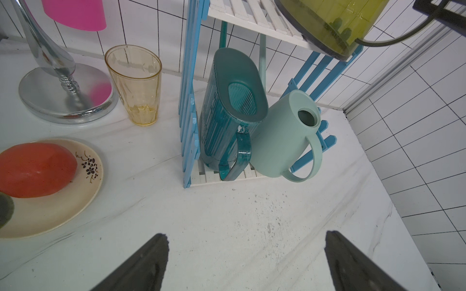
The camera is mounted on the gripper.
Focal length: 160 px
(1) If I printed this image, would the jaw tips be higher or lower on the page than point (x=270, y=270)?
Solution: Higher
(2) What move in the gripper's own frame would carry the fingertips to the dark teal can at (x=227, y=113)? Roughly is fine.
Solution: 17 mm left, 22 mm up, 163 mm forward
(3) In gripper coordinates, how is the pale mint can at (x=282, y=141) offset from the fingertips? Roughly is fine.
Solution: 88 mm right, 55 mm down, 238 mm forward
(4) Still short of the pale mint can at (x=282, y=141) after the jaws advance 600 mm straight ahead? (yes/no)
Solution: No
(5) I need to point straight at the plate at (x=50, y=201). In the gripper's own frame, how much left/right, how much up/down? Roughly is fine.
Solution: 298 mm left, 101 mm down
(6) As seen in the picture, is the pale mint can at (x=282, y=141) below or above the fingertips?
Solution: Above
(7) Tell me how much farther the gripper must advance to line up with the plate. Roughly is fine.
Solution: Approximately 130 mm
